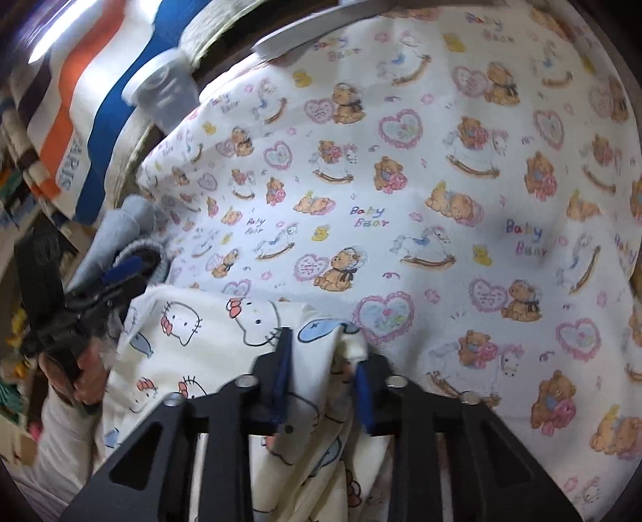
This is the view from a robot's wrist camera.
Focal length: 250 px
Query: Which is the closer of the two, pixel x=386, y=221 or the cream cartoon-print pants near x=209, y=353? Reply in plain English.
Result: The cream cartoon-print pants near x=209, y=353 is closer.
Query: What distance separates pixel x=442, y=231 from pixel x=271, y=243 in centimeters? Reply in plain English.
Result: Around 14.8 centimetres, point to point.
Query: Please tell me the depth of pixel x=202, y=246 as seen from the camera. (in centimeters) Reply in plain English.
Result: About 29.6 centimetres from the camera.
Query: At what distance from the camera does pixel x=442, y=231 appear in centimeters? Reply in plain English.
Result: Its depth is about 16.3 centimetres.
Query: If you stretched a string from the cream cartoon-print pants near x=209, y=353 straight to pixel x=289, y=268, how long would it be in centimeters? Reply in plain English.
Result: I get 9.0 centimetres.
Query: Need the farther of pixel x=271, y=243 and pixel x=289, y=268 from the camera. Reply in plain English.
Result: Pixel x=271, y=243, I'd say.
